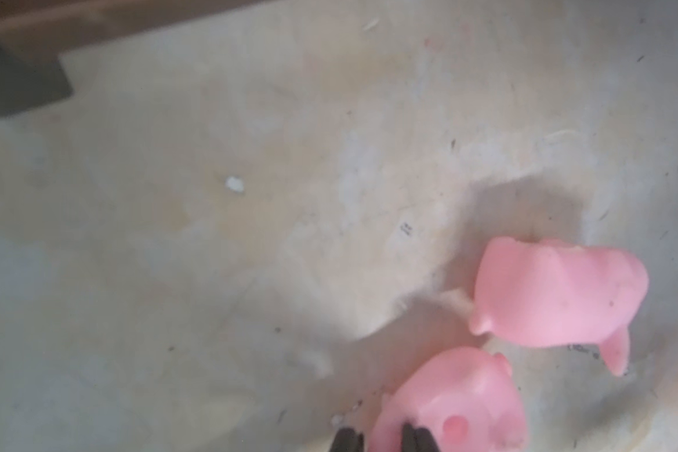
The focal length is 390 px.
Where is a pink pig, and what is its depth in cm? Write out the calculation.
Location: (557, 293)
Endpoints: (545, 346), (572, 245)
Span in the image = √((572 - 545)² + (346 - 245)²) = 105 px
Physical span ≈ 2.4 cm
Distance = focal length × physical span / span in the image = 390 × 2.4 / 105 = 8.9 cm
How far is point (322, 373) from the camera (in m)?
0.101
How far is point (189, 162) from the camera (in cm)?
8.5
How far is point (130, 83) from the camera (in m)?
0.079
